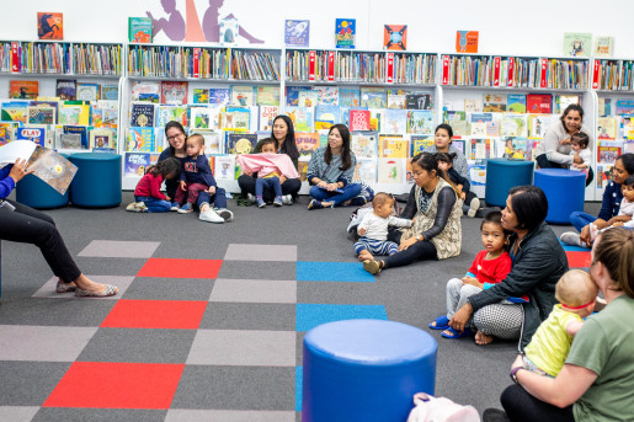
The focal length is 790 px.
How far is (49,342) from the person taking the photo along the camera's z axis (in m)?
4.01

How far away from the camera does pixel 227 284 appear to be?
519cm

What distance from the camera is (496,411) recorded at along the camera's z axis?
3.14 meters

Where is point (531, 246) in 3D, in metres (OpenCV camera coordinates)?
(1.05, 0.18, 3.85)

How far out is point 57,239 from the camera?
4.61 meters

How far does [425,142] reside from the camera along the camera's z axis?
346 inches

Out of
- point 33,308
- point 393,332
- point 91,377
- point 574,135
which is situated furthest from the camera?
point 574,135

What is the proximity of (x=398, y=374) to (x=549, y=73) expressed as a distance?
688 cm

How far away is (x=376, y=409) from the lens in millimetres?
2576

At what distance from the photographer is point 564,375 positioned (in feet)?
8.60

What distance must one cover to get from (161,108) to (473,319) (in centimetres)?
566

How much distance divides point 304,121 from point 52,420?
20.0 feet

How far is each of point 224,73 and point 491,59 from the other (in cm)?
296

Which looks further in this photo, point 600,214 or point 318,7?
point 318,7

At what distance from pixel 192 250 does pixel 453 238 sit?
201 cm

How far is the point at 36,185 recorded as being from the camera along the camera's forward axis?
761 cm

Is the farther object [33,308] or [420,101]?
[420,101]

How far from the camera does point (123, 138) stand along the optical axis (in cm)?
871

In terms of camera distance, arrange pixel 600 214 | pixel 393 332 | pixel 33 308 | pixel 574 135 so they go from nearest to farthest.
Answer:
pixel 393 332
pixel 33 308
pixel 600 214
pixel 574 135

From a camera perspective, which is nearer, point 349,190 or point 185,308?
point 185,308

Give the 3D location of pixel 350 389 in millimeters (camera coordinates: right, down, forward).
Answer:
(109, 582, 2571)

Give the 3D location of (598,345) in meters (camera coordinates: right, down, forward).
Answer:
(0.91, 0.43, 2.53)

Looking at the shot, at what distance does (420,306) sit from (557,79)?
4899mm
